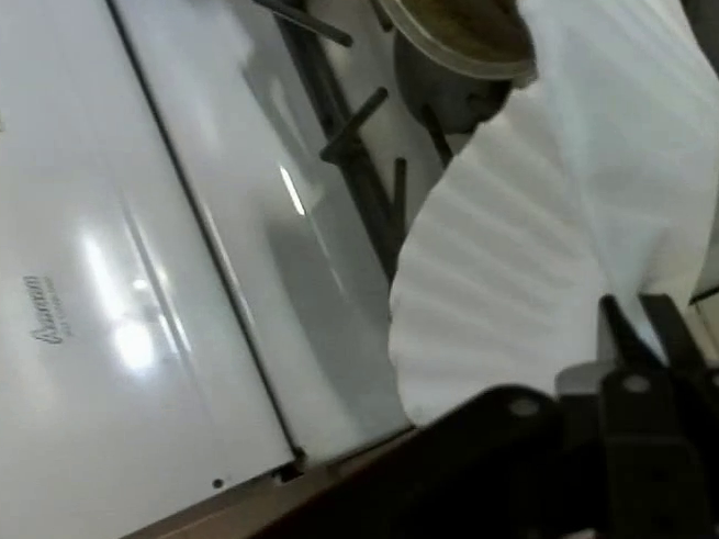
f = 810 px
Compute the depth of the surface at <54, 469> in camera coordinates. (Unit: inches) 17.4
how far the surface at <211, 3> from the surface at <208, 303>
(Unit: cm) 23.7
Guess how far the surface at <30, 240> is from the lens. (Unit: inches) 18.4
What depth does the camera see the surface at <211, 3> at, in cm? 60.2
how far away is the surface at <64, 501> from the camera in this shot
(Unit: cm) 44.0
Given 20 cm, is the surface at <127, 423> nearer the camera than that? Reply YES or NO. NO
